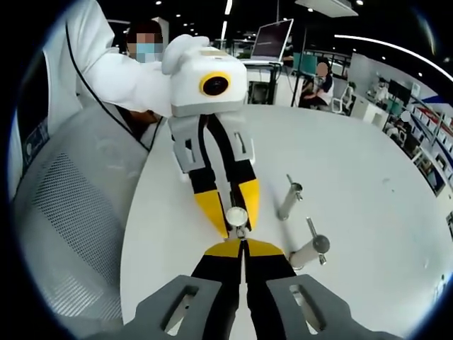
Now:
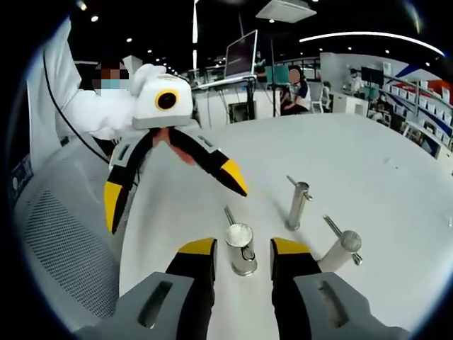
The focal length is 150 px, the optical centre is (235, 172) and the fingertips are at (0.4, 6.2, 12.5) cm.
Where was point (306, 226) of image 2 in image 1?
[292, 220]
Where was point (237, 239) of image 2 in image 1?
[235, 219]
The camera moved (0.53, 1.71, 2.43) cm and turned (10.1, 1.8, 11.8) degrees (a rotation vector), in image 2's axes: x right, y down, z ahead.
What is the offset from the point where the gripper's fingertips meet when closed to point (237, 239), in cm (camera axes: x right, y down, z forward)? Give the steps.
Same point in image 1: (235, 219)
Lens distortion: too large to triangulate
Depth by eye ≈ 9.0 cm
Right of the camera ≈ 0.1 cm
Down from the camera ≈ 4.3 cm
From the fingertips = (right, down, depth) − fingertips = (0.1, 4.3, 9.0) − (0.4, 6.2, 12.5) = (-0.3, -1.9, -3.5) cm
Would closing now pinch that exact spot? no
